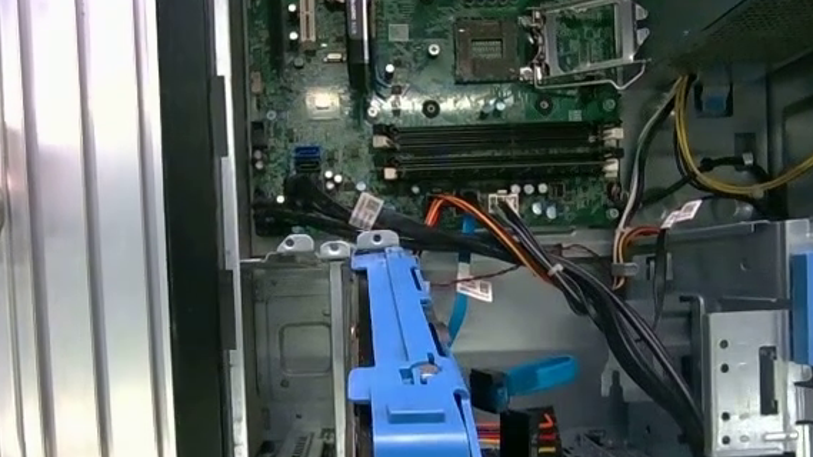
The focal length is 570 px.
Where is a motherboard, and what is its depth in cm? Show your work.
Pixel: (402, 53)
Opposite edges: (249, 87), (611, 82)
Size in the image = √((611 - 249)² + (87 - 82)²) = 362 px
Actual size ≈ 23.3 cm
Depth = focal length · actual size / size in the image = 570 · 23.3 / 362 = 36.7 cm
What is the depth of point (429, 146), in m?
0.37
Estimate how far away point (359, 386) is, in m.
0.12
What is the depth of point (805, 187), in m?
0.34
